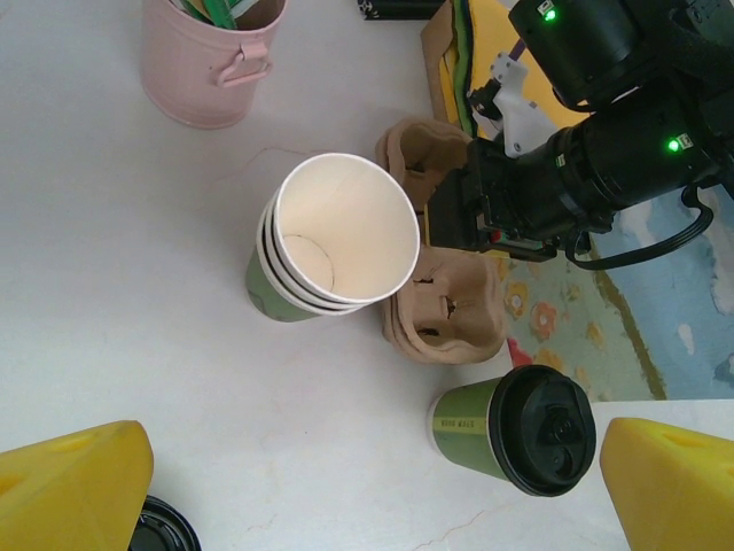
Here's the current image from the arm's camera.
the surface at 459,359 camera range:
35 cm
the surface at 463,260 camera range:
40 cm
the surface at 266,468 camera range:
33 cm
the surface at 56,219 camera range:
31 cm
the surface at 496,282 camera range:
39 cm
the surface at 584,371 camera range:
38 cm
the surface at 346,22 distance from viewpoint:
48 cm
